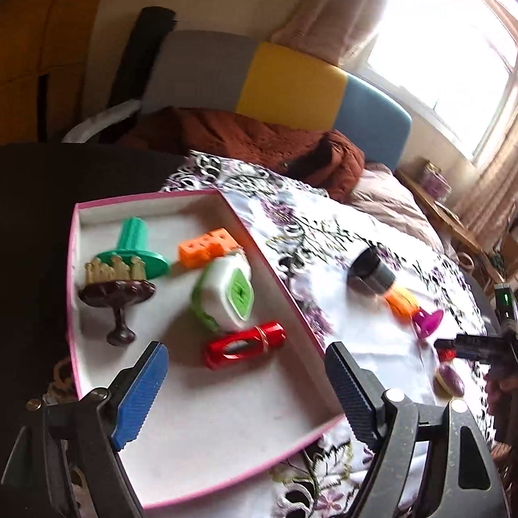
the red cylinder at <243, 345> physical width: 2.4 centimetres
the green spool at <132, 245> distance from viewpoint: 20.9 centimetres
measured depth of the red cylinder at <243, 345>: 19.2 centimetres
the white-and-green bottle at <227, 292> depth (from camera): 18.8 centimetres
